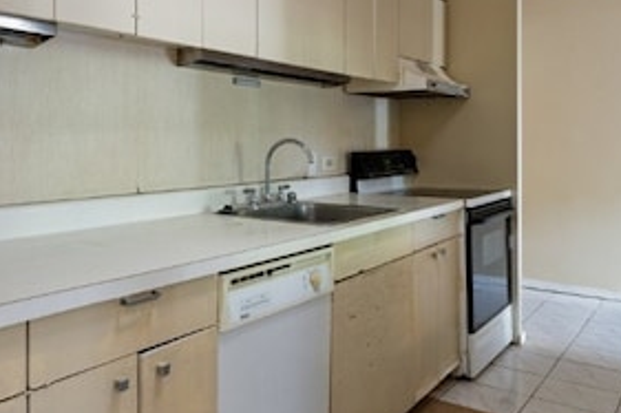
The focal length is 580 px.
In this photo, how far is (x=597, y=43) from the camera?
486cm

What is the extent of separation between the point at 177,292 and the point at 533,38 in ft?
14.6

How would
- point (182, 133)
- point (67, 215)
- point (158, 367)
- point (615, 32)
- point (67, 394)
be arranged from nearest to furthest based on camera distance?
1. point (67, 394)
2. point (158, 367)
3. point (67, 215)
4. point (182, 133)
5. point (615, 32)

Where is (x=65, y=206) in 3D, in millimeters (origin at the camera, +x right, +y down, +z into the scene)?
(-807, 3, 1808)

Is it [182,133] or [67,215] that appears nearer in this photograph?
[67,215]

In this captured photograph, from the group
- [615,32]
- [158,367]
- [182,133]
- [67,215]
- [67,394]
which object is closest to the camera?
[67,394]

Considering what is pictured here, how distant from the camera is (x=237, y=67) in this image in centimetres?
237

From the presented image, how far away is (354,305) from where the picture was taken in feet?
7.44

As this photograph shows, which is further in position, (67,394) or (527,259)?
(527,259)

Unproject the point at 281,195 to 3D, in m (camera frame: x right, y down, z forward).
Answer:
(-0.16, -0.06, 2.80)

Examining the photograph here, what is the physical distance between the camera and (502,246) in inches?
146

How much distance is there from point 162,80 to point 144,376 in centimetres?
119

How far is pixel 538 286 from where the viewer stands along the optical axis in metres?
5.31

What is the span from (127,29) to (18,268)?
78 centimetres

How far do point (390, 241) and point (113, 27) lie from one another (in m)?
1.42

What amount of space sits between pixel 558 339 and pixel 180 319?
319 centimetres

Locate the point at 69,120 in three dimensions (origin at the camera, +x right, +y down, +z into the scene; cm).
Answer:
(-80, -28, 180)

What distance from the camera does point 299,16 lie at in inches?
97.2

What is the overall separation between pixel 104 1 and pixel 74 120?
448mm

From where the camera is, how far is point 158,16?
5.75 feet

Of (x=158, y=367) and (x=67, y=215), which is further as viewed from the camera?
(x=67, y=215)

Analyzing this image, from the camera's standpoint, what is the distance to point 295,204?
2761 mm

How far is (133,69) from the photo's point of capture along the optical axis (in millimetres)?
2023
